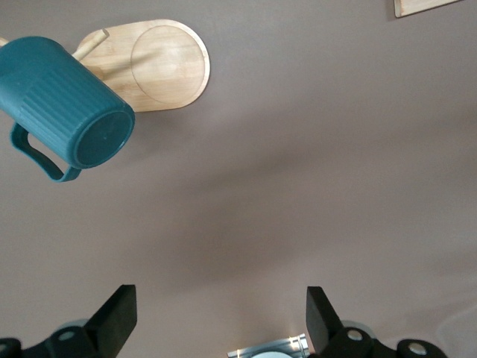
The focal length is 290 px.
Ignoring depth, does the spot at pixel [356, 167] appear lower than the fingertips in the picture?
no
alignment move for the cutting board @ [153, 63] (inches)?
left 5.2 inches / up 9.0 inches
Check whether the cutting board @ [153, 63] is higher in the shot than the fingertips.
yes
